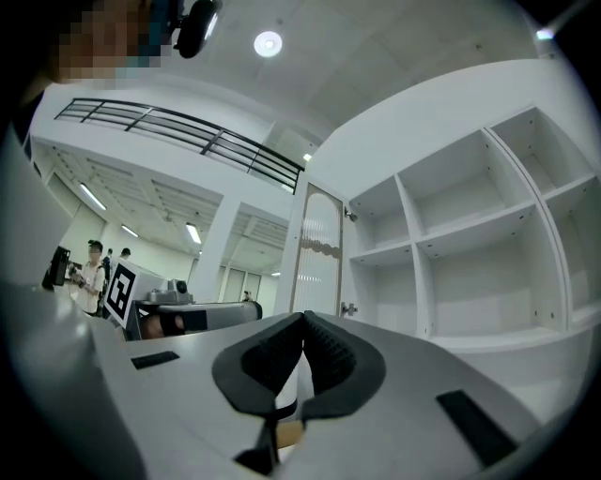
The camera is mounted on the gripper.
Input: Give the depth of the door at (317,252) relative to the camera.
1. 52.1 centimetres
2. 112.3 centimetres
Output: 1
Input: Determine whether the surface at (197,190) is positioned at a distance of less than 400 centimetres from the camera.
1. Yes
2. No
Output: 1
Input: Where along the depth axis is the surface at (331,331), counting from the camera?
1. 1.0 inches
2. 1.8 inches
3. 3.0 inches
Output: 3
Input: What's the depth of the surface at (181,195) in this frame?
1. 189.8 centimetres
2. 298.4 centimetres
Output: 1
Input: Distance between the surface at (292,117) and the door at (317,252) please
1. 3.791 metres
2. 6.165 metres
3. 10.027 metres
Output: 1
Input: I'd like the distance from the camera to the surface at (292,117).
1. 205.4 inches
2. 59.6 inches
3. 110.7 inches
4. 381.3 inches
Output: 3
